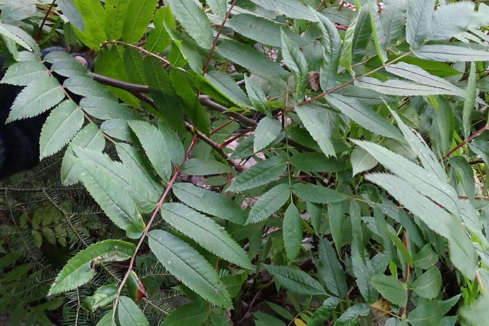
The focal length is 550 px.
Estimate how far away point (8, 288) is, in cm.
66.6
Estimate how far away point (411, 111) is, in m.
0.472
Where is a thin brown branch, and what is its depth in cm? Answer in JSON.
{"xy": [201, 98], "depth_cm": 44.0}
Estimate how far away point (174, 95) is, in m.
0.405
